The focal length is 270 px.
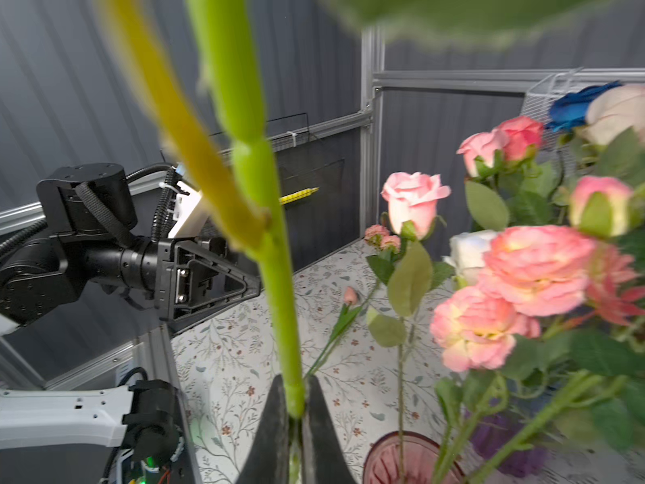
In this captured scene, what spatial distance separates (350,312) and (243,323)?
0.281m

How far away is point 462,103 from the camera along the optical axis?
24.52 inches

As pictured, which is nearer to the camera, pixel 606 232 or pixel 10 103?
pixel 606 232

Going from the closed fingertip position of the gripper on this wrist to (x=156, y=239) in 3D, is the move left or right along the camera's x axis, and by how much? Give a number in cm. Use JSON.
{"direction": "left", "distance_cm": 15.8}

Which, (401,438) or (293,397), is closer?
(293,397)

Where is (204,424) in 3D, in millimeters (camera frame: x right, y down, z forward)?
(-230, 331, 512)

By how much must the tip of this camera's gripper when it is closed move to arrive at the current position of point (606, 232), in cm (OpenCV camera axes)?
(16.2, -5.3, 6.7)

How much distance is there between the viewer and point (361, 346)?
0.633 m

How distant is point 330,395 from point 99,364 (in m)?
0.574

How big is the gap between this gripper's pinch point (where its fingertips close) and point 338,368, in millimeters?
541

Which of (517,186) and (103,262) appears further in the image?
(517,186)

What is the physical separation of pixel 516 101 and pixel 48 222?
0.740m

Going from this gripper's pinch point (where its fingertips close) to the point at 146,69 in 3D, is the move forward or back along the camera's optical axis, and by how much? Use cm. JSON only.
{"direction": "back", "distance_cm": 6.0}

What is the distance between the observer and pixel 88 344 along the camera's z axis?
621mm

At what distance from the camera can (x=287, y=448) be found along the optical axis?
64mm

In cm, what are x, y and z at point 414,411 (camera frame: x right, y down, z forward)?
(16.5, 29.0, 52.2)

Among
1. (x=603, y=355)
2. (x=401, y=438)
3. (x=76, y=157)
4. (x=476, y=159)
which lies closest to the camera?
(x=603, y=355)

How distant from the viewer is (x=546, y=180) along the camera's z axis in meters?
0.380

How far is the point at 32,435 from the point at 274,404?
0.487 m

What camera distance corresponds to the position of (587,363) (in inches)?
7.53

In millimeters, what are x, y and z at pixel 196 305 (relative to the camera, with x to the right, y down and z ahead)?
(-111, 52, 228)

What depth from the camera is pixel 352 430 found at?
1.635ft

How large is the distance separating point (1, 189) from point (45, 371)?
0.418m

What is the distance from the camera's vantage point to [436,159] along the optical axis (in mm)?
730

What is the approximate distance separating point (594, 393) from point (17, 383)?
0.938 meters

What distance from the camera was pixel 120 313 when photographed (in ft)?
2.091

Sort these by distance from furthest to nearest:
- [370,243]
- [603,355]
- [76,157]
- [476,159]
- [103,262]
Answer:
[370,243] → [76,157] → [476,159] → [103,262] → [603,355]
